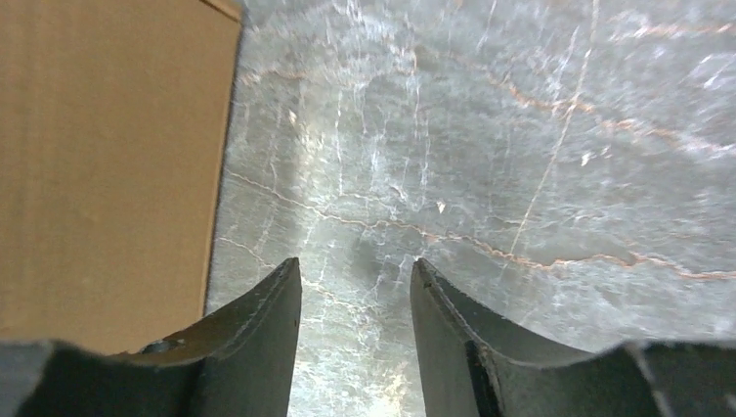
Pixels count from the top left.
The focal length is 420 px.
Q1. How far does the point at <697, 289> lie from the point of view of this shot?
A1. It's about 6.3 in away.

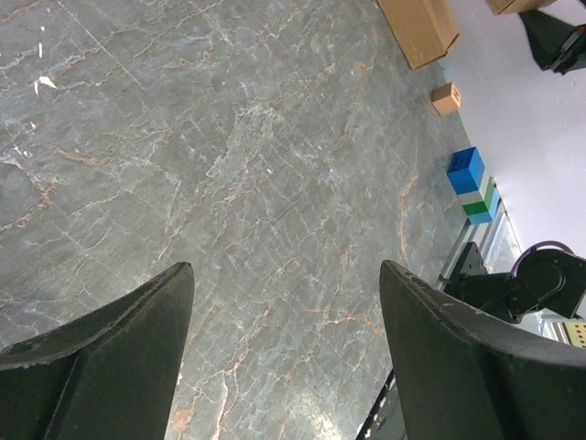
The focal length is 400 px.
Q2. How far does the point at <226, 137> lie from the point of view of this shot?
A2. It's about 11.3 in away.

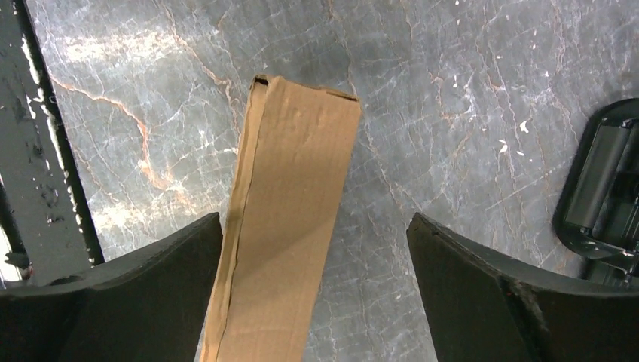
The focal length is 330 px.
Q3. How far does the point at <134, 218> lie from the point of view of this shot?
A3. It's about 9.3 in away.

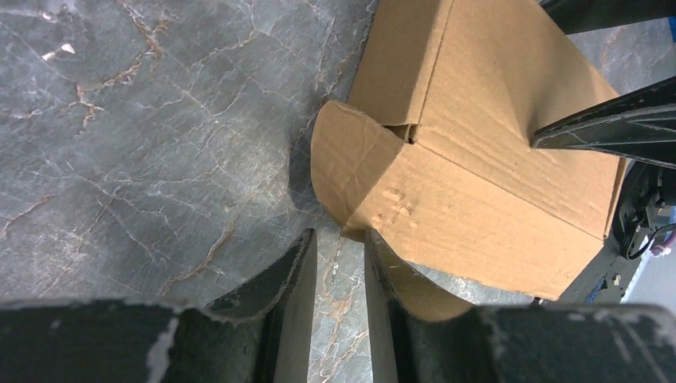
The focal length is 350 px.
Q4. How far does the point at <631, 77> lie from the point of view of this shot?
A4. It's about 13.4 in away.

